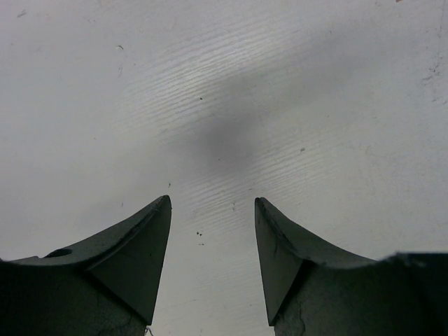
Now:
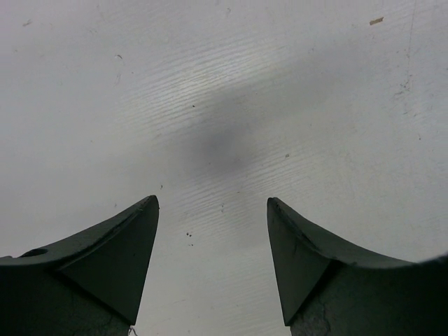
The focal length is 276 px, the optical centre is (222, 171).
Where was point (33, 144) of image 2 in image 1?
[36, 143]
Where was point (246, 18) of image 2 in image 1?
[256, 0]
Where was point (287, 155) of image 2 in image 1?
[302, 149]
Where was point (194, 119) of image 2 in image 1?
[202, 112]
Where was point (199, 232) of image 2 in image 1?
[210, 231]
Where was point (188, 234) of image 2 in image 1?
[198, 233]
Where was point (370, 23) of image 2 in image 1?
[396, 0]
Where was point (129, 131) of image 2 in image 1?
[134, 127]
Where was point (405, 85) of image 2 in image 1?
[435, 69]
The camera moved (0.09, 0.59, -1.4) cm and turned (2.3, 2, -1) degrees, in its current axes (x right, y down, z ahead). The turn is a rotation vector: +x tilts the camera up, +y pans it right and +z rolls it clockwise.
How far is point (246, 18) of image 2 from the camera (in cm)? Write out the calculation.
Same point in image 1: (256, 0)
Lens distortion: small
Without the rotation = (256, 0) rotated by (-2.3, -2, 1) degrees = (248, 16)
Disparity in x = 248 - 246 = 2 px, too small to triangulate
Estimated depth ~ 20.7 cm
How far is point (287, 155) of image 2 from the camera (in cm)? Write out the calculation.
Same point in image 1: (302, 149)
Lens distortion: small
Without the rotation = (302, 149) rotated by (-2.3, -2, 1) degrees = (292, 162)
Disparity in y = 162 - 155 = 7 px, too small to triangulate
Estimated depth ~ 23.4 cm
